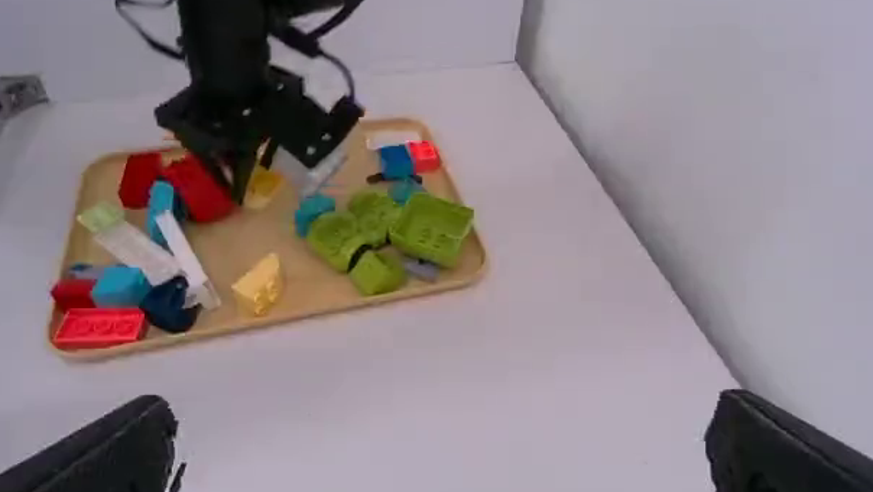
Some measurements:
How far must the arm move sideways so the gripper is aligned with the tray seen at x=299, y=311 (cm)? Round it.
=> Should be 12 centimeters to the left.
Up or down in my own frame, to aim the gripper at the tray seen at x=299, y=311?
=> Move the gripper down.
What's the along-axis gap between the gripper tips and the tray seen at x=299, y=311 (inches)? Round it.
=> Close to 13 inches.
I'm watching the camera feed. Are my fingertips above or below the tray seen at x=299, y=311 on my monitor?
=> In the camera image, the fingertips are below the tray seen at x=299, y=311.
